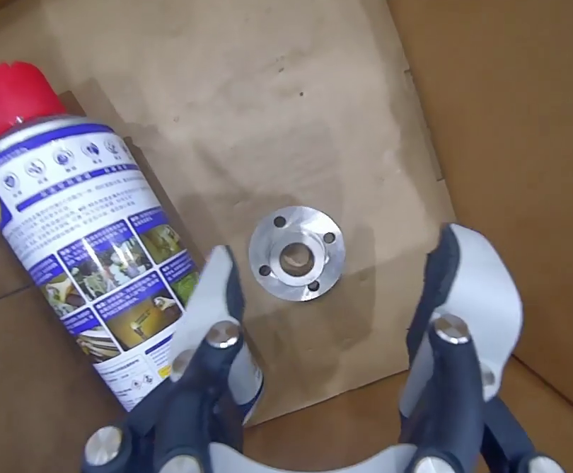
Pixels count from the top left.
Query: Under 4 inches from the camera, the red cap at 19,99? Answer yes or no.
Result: no
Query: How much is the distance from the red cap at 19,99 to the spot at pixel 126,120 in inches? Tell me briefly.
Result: About 1.9 inches, straight-line.
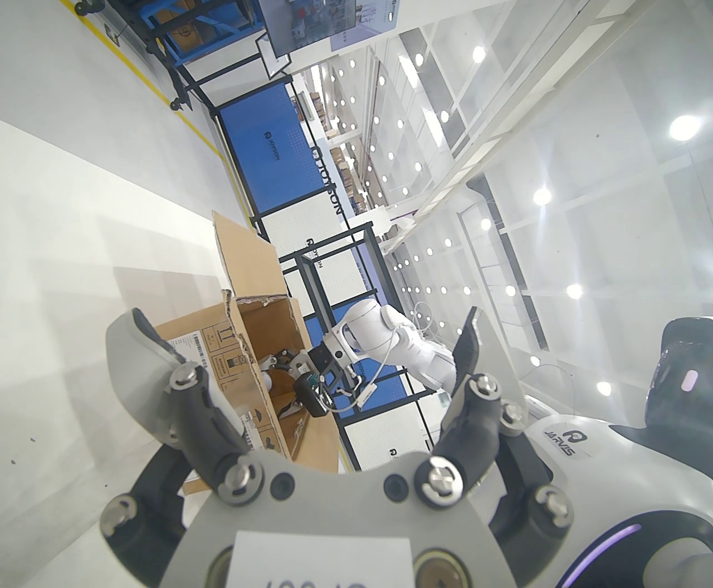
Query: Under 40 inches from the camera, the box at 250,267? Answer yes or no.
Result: yes
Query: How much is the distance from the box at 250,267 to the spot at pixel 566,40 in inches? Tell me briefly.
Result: About 171.3 inches, straight-line.
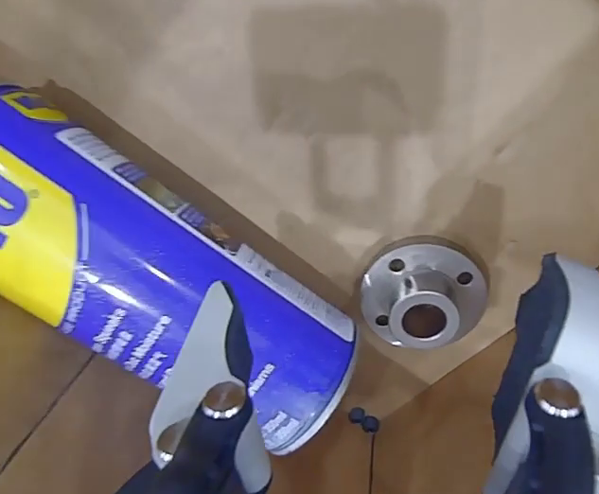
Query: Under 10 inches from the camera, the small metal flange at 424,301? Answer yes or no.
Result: yes
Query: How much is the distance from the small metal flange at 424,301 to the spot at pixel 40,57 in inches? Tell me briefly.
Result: About 6.7 inches, straight-line.
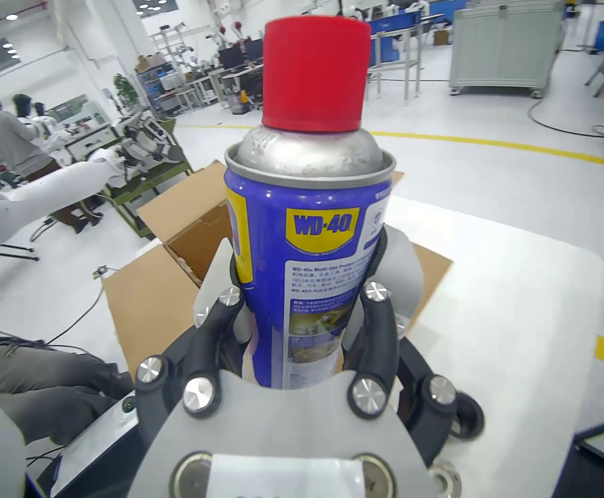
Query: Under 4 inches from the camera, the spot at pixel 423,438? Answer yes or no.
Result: yes
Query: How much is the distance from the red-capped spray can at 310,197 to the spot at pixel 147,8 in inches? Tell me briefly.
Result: About 315.3 inches, straight-line.
